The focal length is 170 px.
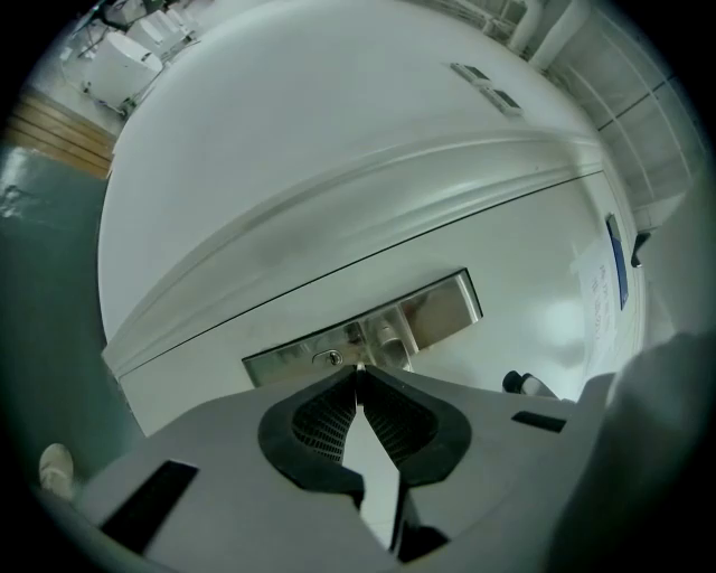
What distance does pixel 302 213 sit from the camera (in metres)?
0.180

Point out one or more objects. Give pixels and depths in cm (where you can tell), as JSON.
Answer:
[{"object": "brushed-steel rectangular lock plate", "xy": [449, 301], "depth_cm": 18.6}, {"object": "white door", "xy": [527, 285]}]

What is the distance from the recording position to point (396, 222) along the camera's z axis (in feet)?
0.626

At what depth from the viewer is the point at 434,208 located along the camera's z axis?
19.0cm

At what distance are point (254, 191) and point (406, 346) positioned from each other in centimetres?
27.3

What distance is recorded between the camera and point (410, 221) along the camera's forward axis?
0.629 ft

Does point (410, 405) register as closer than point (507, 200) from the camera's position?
Yes

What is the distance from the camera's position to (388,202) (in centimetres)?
18.4

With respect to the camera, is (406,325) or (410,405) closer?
(410,405)

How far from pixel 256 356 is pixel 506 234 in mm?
386

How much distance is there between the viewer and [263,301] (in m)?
0.199

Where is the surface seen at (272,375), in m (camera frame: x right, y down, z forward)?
(-0.112, 0.119, 0.195)

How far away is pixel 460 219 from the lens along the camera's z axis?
19.6 centimetres

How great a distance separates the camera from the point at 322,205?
7.06 inches

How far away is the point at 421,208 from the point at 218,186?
0.969 ft

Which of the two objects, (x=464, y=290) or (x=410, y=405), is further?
(x=464, y=290)

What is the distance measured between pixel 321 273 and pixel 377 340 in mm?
101

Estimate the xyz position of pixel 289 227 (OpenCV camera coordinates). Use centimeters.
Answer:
(-7.9, -6.7, 18.2)
